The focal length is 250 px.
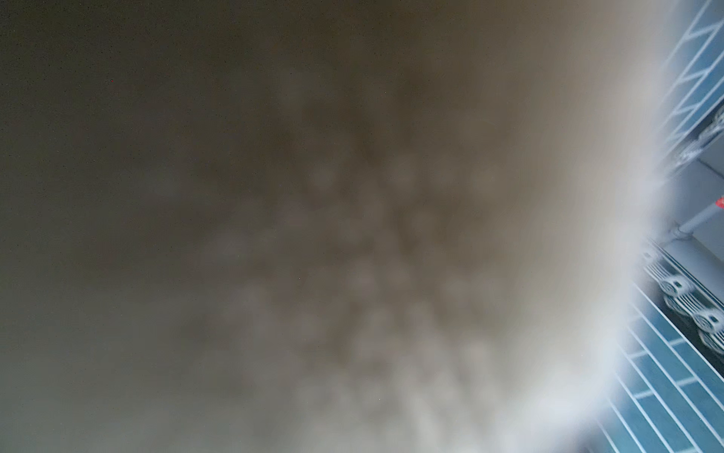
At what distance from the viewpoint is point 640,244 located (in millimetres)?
68

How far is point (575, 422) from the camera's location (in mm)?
66

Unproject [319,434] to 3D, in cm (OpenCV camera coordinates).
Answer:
(-0.8, 4.0, 5.5)

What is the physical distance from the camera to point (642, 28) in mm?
70

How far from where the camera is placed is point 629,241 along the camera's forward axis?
6.9cm

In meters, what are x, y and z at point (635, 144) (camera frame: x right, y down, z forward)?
(0.077, -0.024, 0.070)

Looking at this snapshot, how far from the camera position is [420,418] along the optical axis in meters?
0.07

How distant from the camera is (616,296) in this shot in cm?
7.0

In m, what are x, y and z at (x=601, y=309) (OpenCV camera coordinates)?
(0.069, 0.019, 0.071)

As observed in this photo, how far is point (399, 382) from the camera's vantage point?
0.07 m

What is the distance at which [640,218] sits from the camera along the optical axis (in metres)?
0.07

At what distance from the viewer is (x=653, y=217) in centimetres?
6.7
